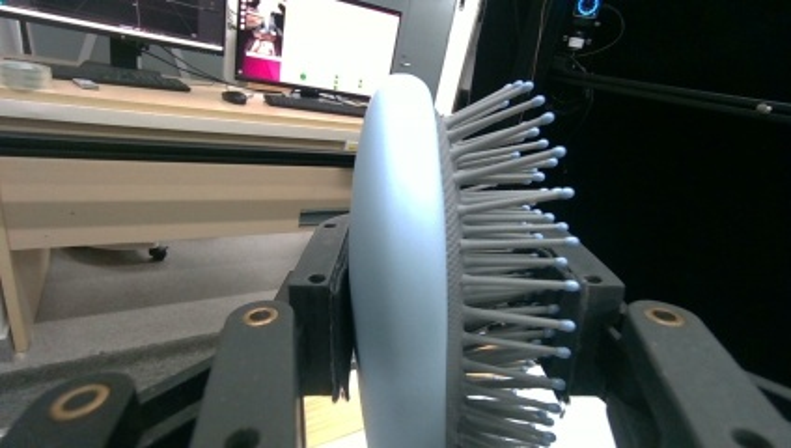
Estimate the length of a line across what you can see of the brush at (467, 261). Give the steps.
Real size ≈ 4.4 cm
Edges: (349, 261), (566, 261)
Size in the image = 566 - 349 = 217 px
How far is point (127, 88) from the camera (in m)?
1.167
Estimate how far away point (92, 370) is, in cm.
114.2
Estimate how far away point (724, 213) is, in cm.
97.7
